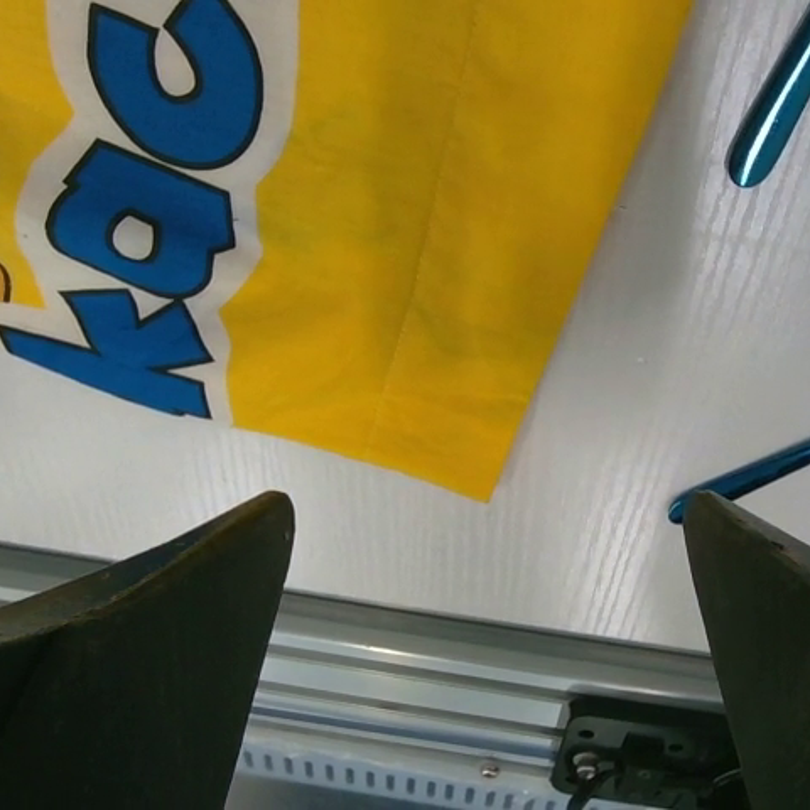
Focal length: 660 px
Robot self-check: advance 20 centimetres in gripper direction; still short of the yellow cloth at (426, 178)? Answer in JSON.
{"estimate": false}
Given the gripper's current pointing direction, how far ahead of the fingertips is the blue spoon at (766, 127)? [centimetres] Answer in JSON.
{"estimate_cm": 7.0}
How far must the arm move sideways so the gripper is aligned with the blue spoon at (766, 127)? [centimetres] Answer in JSON. Count right as positive.
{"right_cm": 6.6}
Would you say the yellow cloth at (426, 178) is left or right of the gripper? Answer in JSON.
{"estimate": "left"}
